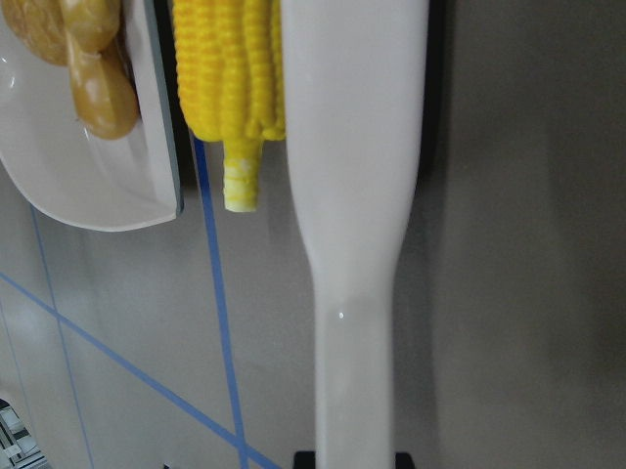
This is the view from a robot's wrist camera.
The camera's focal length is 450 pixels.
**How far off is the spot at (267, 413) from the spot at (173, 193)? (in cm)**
around 14.3 centimetres

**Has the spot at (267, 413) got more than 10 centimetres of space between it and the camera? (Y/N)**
Y

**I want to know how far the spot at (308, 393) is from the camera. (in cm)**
around 23.9 centimetres

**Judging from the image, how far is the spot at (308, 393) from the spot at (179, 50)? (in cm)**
around 17.5 centimetres

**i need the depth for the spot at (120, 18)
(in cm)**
around 23.7 centimetres

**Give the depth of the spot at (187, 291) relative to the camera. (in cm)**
around 31.0 centimetres

